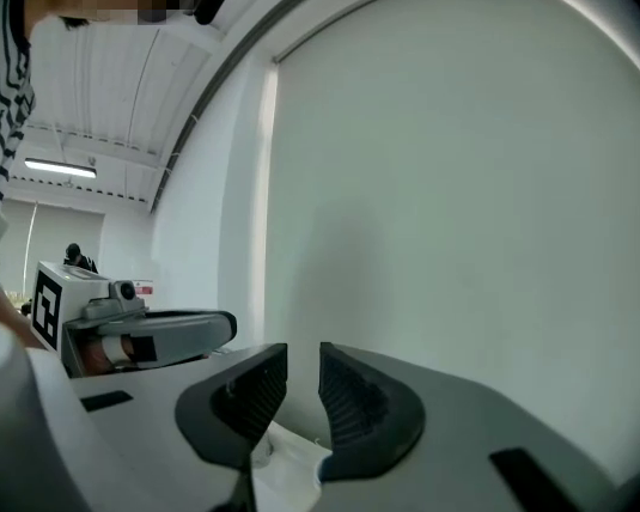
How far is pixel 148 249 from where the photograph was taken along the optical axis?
103.93 inches

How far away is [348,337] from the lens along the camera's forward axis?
0.403 m

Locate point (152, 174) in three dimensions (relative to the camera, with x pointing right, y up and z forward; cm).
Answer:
(-245.6, 122.0, 189.5)

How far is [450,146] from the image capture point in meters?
0.310

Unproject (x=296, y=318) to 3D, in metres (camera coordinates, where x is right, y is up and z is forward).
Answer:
(-0.067, -0.180, 0.499)

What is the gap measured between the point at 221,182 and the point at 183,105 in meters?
1.406

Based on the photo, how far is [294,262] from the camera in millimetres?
525

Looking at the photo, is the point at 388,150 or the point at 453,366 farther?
the point at 388,150

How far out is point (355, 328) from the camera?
39.6cm

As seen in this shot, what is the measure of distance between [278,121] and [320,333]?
2.798ft

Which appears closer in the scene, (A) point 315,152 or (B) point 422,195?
(B) point 422,195

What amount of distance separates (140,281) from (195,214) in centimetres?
75.9

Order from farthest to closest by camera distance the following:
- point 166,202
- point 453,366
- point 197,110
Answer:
point 166,202, point 197,110, point 453,366

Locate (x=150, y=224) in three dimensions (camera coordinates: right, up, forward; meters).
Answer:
(-3.332, 0.619, 2.673)

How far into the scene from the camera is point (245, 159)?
23.78 inches

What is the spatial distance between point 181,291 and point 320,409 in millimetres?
789

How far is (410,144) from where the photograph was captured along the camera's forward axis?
361 millimetres

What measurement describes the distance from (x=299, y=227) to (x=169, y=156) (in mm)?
2232

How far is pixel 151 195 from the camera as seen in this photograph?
7.163 feet

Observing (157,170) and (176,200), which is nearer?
(176,200)

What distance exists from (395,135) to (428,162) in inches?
4.49

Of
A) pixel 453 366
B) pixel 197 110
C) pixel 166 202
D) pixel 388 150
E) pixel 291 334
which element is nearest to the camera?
pixel 453 366

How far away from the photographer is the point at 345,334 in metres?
0.409
